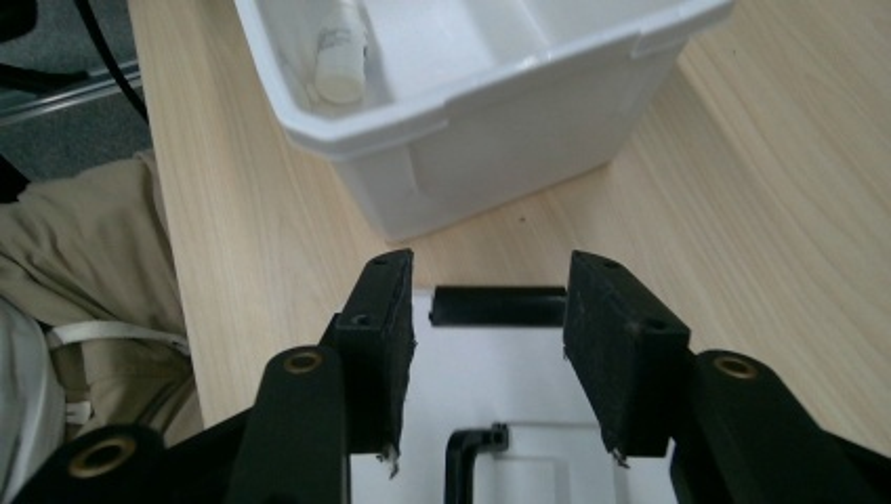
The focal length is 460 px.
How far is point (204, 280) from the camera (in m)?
0.271
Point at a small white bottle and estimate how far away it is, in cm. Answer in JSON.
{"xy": [339, 57], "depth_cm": 27.7}
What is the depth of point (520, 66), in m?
0.151
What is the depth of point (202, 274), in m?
0.272
